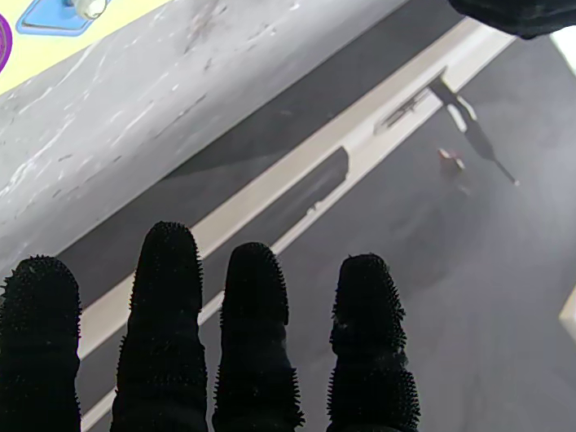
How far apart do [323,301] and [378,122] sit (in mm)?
317

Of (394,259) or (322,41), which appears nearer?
(322,41)

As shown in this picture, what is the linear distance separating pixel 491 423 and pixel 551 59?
2.584 ft

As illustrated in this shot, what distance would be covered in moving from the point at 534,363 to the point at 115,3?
0.815 m

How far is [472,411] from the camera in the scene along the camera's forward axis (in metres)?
0.676

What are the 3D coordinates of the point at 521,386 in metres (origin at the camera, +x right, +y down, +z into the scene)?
(0.373, 0.275, 0.732)

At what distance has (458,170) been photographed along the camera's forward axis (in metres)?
0.807

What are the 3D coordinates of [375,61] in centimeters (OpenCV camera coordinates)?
(14.5, -26.0, 78.4)

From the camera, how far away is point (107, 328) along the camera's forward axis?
0.472 meters

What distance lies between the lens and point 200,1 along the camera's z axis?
0.280 m

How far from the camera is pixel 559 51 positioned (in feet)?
3.480

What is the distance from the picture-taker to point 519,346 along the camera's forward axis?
755 millimetres

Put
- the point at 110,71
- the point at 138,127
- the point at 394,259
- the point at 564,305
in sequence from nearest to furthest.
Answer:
the point at 110,71 → the point at 138,127 → the point at 394,259 → the point at 564,305

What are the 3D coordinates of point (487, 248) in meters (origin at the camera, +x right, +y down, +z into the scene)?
(0.337, 0.056, 0.788)

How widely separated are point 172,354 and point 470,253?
2.444 ft

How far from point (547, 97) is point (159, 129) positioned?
89.0cm

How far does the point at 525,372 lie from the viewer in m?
0.745

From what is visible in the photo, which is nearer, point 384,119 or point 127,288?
point 127,288

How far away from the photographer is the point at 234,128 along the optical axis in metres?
0.618

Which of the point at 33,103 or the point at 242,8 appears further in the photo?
the point at 242,8

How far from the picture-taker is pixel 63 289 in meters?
0.101

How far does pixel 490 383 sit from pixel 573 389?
0.626 feet

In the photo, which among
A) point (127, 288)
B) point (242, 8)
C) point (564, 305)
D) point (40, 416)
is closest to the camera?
point (40, 416)
